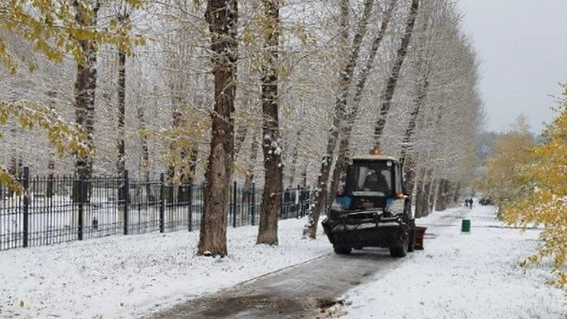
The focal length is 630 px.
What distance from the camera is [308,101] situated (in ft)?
65.6

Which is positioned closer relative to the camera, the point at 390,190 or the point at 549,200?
the point at 549,200

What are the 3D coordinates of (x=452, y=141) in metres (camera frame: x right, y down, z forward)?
(11.11, -1.17, 41.71)

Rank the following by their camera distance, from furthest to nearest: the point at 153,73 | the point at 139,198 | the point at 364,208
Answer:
the point at 153,73
the point at 139,198
the point at 364,208

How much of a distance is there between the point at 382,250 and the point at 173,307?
10.4m

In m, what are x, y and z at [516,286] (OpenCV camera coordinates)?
(4.22, 2.31, 11.62)

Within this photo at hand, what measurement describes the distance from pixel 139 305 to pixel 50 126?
3.01m

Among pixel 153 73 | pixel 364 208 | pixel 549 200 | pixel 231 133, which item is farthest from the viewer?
pixel 153 73

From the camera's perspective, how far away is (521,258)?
17.6 m

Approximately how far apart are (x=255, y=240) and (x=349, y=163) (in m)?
4.22

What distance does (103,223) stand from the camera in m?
18.2

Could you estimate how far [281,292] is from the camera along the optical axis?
34.2ft

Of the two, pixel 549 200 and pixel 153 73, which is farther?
pixel 153 73

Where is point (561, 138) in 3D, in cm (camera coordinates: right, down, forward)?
(668, -50, 1539)

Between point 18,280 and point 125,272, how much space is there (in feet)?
6.15

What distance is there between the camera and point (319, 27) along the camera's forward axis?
15.1m

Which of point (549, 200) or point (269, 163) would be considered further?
point (269, 163)

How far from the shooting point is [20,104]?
7758mm

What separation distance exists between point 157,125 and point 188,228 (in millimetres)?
6859

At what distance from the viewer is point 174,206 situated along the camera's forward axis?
2172 centimetres

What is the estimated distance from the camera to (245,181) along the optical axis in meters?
33.8

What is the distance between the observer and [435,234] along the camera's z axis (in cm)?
2794

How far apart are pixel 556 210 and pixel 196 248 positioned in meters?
9.67
